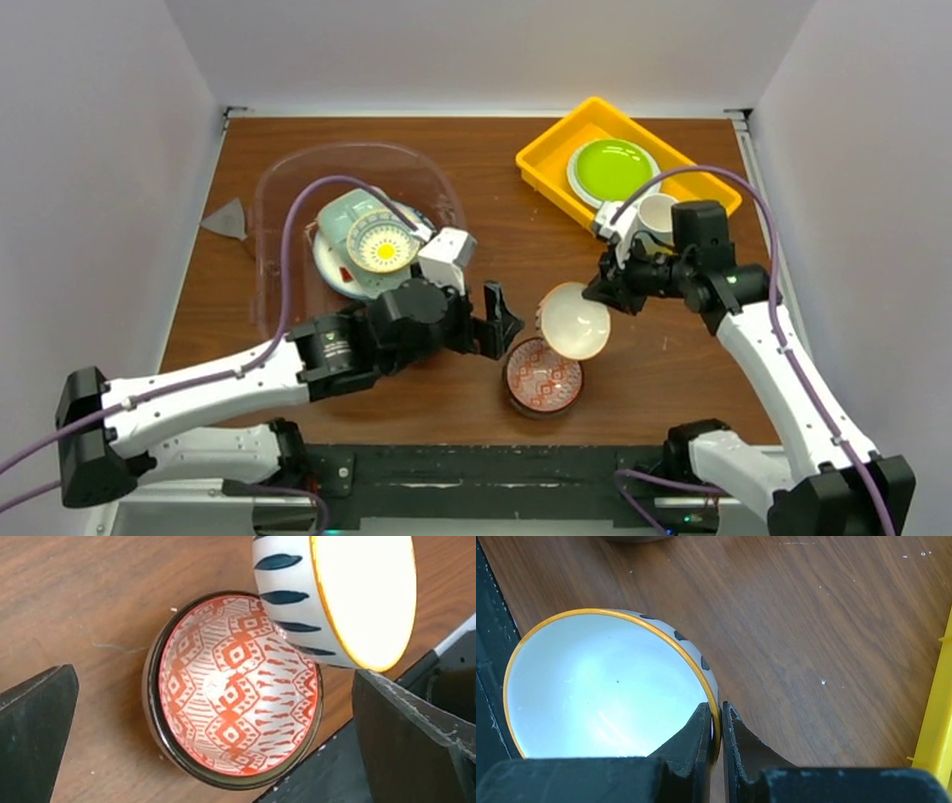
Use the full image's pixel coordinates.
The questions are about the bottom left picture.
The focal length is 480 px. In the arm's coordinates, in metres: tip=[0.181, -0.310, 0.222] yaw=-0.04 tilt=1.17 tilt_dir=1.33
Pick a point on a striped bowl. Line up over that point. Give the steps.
Striped bowl: pixel (341, 570)
Where the gripper would land: (91, 716)
Gap right in the image ≈ 0.091 m
Gap up in the image ≈ 0.068 m
Image right, in the arm's axes = (cos(yaw), sin(yaw)) = (cos(-0.04), sin(-0.04)) = (0.999, -0.040)
Image up, in the arm's axes = (-sin(yaw), cos(yaw)) = (0.040, 0.999)
Move = gap right × image right + gap up × image up = 0.091 × (0.999, -0.040) + 0.068 × (0.040, 0.999) = (0.094, 0.064) m
Goal = tip + move = (0.181, -0.310) + (0.094, 0.064) = (0.275, -0.246) m
Length of the move = √(0.094² + 0.064²) = 0.114 m
Lined up before the move (within 0.02 m)? 0.114 ≥ 0.02, so no
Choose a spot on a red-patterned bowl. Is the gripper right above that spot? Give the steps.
Red-patterned bowl: pixel (233, 689)
Where the gripper would land: (91, 716)
Gap right in the image ≈ 0.100 m
Gap up in the image ≈ 0.022 m
Image right, in the arm's axes = (cos(yaw), sin(yaw)) = (cos(-0.04), sin(-0.04)) = (0.999, -0.040)
Image up, in the arm's axes = (-sin(yaw), cos(yaw)) = (0.040, 0.999)
Move = gap right × image right + gap up × image up = 0.100 × (0.999, -0.040) + 0.022 × (0.040, 0.999) = (0.101, 0.018) m
Goal = tip + move = (0.181, -0.310) + (0.101, 0.018) = (0.282, -0.292) m
Length of the move = √(0.101² + 0.018²) = 0.103 m
Lined up (within 0.02 m)? 0.103 ≥ 0.02, so no
